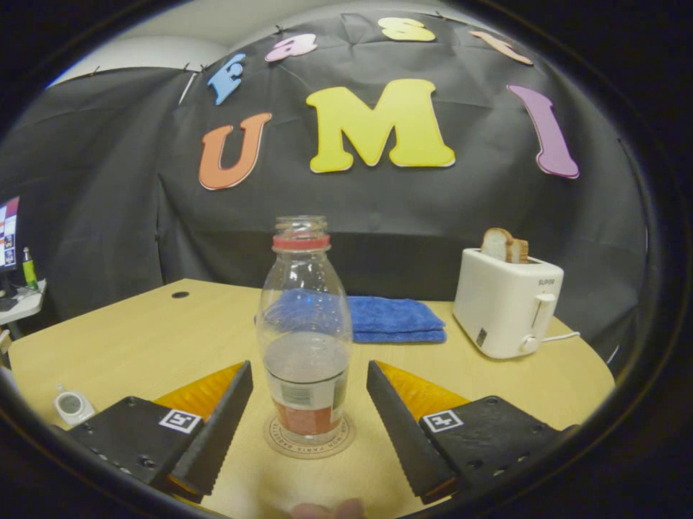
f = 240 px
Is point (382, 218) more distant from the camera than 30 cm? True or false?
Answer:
true
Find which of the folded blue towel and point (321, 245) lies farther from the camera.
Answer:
the folded blue towel
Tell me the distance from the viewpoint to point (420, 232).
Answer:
around 47.9 cm
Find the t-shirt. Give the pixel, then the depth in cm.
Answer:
t-shirt not found
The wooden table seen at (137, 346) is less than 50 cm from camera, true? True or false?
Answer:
true
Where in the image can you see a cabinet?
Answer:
not in the image
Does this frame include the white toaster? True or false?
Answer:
true
